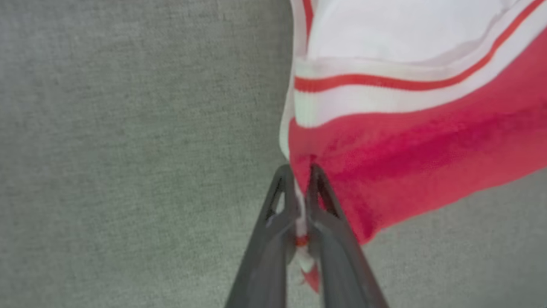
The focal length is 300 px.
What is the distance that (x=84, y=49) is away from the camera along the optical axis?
11.8 centimetres

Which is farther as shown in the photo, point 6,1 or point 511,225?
point 511,225

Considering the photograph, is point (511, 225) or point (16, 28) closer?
point (16, 28)

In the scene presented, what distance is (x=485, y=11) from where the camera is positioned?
12.9 cm

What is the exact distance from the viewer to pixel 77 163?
129mm

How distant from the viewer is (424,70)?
5.18 inches

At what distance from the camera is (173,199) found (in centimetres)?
13.9

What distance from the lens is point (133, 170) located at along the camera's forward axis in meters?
0.133

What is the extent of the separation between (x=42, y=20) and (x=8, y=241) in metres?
0.092

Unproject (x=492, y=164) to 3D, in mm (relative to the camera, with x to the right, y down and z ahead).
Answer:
(119, 6, 149)

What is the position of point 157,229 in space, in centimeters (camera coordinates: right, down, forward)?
(-5.1, 3.3, 14.1)

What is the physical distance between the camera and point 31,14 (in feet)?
0.370

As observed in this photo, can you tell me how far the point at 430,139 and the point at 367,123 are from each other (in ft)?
0.131

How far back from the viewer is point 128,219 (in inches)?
5.44

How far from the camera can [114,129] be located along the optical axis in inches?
5.01

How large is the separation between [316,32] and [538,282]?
225 millimetres

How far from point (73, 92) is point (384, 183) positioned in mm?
140

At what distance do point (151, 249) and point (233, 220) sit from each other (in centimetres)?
3.8

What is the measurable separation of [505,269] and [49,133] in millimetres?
255

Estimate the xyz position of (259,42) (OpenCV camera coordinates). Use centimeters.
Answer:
(-0.6, -4.8, 12.5)
